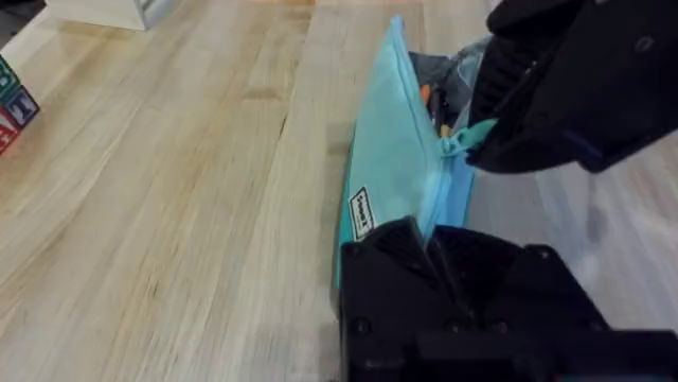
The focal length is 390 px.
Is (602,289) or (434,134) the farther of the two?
(602,289)

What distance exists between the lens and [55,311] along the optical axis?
25.3cm

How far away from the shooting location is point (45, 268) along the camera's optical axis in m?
0.27

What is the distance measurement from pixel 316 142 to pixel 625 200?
26.7 centimetres

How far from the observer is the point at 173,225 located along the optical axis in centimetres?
29.3

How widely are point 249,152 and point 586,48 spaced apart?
0.867 feet

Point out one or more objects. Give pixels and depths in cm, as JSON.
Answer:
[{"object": "bag", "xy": [397, 180], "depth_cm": 21.9}]

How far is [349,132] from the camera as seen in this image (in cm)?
35.7

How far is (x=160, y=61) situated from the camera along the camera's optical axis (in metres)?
0.41

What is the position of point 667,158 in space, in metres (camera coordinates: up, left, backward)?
(0.033, -0.305, -0.355)

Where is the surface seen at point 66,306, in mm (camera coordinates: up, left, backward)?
(-73, 178, -255)

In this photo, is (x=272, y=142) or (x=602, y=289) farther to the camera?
(x=272, y=142)

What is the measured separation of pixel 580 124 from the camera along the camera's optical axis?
129 millimetres

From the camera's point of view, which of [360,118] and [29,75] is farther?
[29,75]

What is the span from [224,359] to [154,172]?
16.8 centimetres

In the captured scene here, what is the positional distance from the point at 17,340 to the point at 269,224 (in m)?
0.17

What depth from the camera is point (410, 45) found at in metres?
0.44

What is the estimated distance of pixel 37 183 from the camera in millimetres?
312
